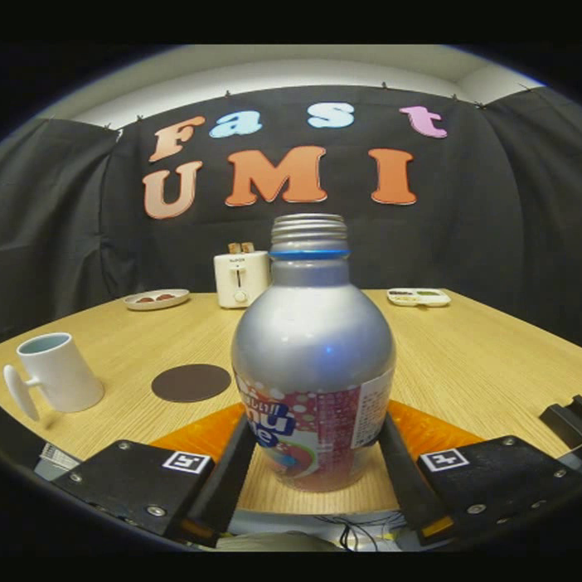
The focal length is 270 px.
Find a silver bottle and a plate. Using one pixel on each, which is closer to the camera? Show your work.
Silver bottle: at (313, 351), depth ≈ 8.8 cm
Plate: at (181, 295), depth ≈ 75.6 cm
Comparison: 8.8 < 75.6
Closer: silver bottle
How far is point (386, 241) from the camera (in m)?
0.863
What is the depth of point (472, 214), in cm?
79.0
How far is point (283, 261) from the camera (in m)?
0.099
